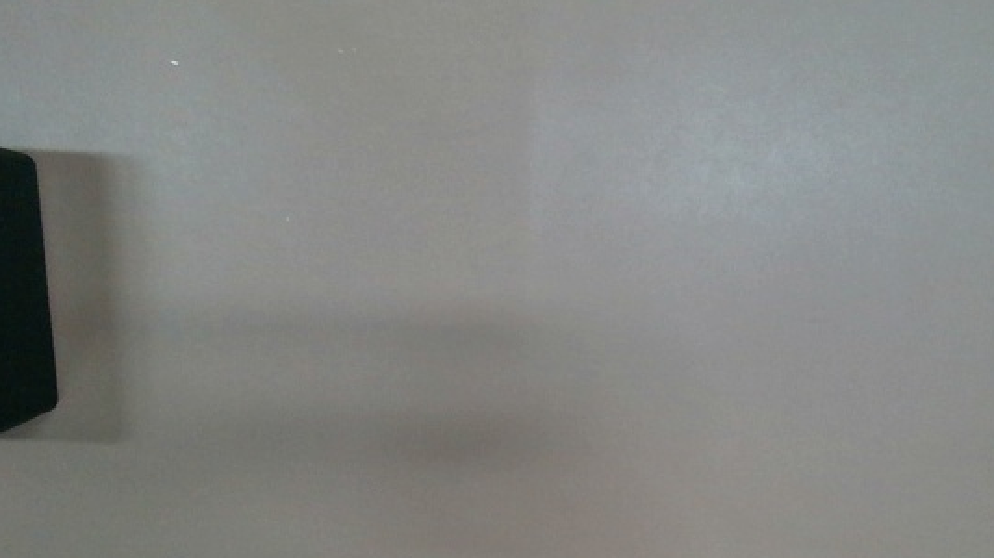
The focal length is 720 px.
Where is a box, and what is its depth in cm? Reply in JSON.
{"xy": [10, 295], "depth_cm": 57.0}
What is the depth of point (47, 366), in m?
0.620
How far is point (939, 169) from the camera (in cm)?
57.1
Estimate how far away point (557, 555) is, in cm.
65.3
